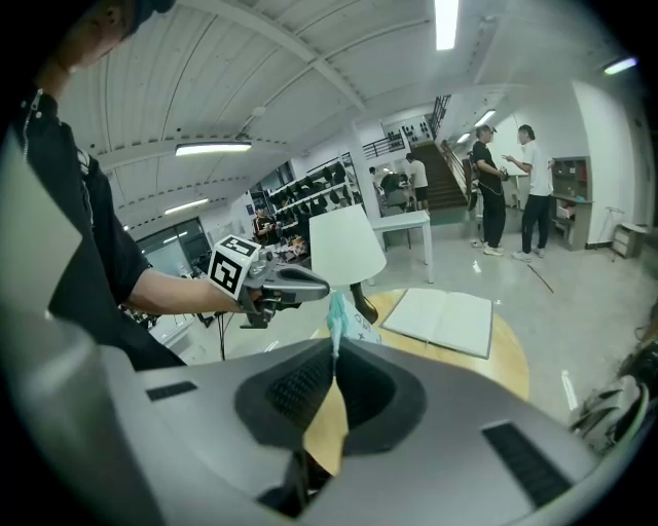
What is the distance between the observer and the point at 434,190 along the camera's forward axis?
4.475m

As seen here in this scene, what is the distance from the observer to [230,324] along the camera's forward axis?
2.035 meters

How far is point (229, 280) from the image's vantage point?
0.207m

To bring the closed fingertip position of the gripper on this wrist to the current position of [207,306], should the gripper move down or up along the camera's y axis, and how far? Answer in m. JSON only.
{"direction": "down", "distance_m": 0.027}

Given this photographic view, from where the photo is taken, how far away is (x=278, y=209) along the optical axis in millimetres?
3585

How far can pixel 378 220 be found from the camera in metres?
2.003

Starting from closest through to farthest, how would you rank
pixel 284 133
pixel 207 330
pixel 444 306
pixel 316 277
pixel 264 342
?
pixel 316 277, pixel 444 306, pixel 264 342, pixel 207 330, pixel 284 133

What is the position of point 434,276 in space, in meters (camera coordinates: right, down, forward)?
(1.234, 0.186, 1.739)

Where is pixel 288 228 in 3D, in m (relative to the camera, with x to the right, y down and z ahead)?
(-1.104, -0.789, 3.536)

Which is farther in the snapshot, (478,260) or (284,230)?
(284,230)

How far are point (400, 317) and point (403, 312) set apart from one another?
24 mm

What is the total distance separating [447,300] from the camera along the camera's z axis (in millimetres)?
430

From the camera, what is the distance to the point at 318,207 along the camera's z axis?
118.90 inches

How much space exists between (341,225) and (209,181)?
4.767 metres

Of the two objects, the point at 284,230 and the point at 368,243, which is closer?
the point at 368,243

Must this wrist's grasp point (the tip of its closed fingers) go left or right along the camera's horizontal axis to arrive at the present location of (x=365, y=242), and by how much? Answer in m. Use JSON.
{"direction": "right", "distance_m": 0.079}

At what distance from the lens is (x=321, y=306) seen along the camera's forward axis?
1.943 meters

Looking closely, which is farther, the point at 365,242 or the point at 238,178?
the point at 238,178

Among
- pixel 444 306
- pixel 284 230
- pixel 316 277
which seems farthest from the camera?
pixel 284 230

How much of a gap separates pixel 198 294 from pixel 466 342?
0.582 m

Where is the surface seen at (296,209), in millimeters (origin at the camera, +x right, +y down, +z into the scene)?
(-844, -1161, 3248)

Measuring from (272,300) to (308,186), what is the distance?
3.119 m

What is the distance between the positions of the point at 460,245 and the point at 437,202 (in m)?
2.974

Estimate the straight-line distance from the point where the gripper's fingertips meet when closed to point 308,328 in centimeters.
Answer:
168.3

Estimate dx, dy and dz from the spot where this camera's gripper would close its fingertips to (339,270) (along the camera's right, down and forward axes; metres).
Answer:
(0.018, -0.033, 0.253)

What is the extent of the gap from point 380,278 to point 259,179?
441.9 centimetres

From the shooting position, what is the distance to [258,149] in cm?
261.8
